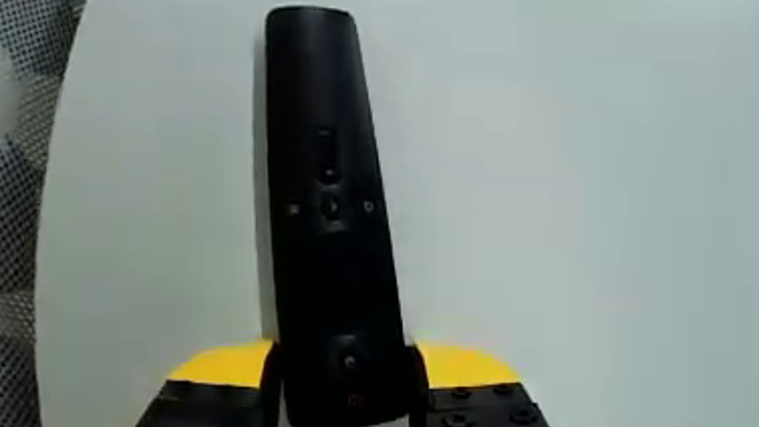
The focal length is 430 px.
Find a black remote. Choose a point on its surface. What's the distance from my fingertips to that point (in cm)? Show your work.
Where the fingertips would meet: pixel (379, 326), depth ≈ 12.8 cm
Black remote: pixel (345, 355), depth ≈ 10.9 cm
Ahead = object depth − fingertip depth = 10.9 − 12.8 = -1.9 cm
Right of the fingertips ≈ -1.1 cm
Down from the fingertips ≈ 0.1 cm
Distance = √(ahead² + right² + down²) = √((-1.9)² + (-1.1)² + 0.1²) = 2.2 cm
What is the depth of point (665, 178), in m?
0.147
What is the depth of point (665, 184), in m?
0.146
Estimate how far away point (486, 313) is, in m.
0.129
